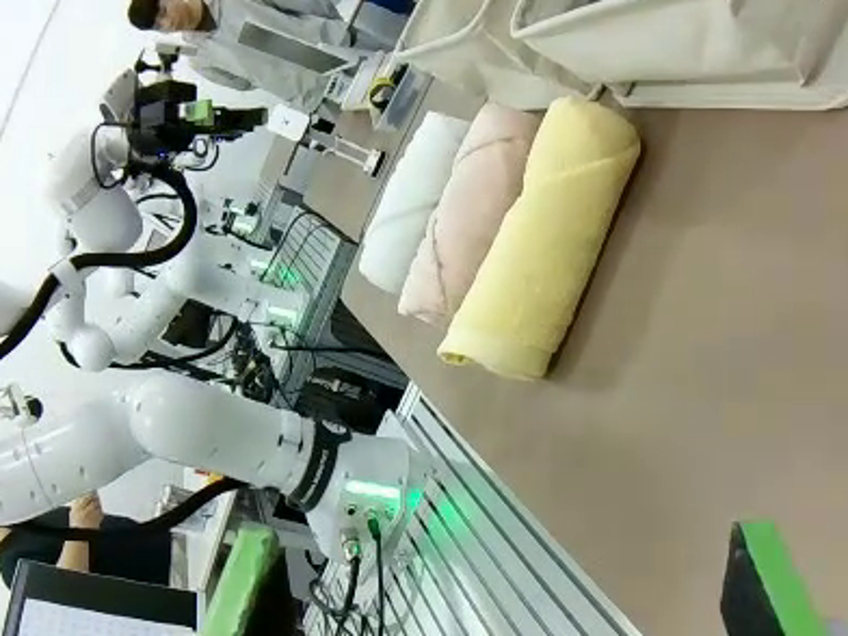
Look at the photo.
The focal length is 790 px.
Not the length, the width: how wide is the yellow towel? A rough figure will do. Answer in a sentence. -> The physical width of the yellow towel comes out to 3 inches.
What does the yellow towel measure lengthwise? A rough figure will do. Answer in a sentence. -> The real-world length of the yellow towel comes to approximately 8 inches.
